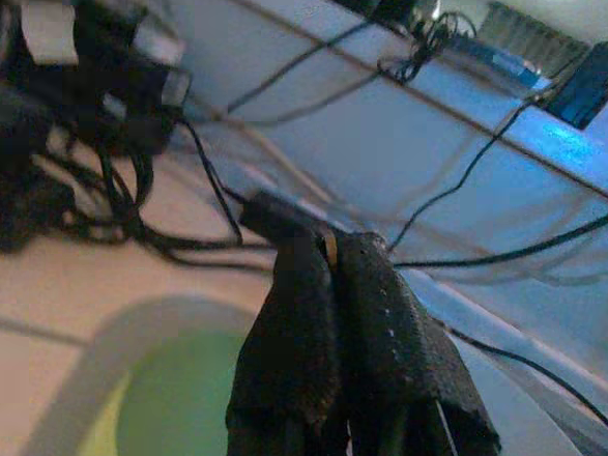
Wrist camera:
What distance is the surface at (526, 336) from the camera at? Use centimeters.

45.3 centimeters.

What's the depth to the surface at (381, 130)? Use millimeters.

432 millimeters.

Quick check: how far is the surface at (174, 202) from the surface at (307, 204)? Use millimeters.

146 millimeters.

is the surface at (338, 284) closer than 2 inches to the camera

No.

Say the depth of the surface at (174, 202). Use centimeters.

41.1 centimeters.

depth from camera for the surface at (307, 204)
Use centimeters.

47.7 centimeters.

